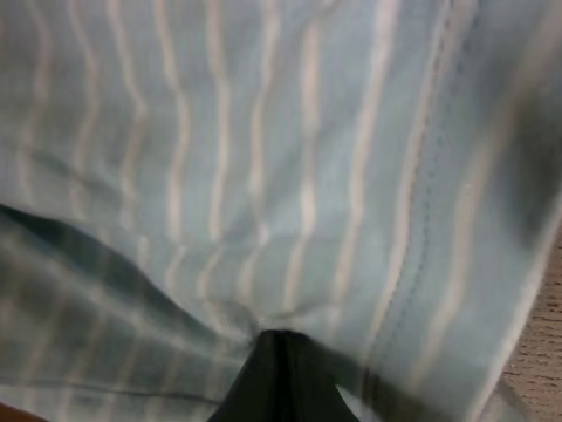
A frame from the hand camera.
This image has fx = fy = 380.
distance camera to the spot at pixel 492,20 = 7.0 cm.
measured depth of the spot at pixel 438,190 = 8.1 cm.
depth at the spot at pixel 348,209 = 8.4 cm.
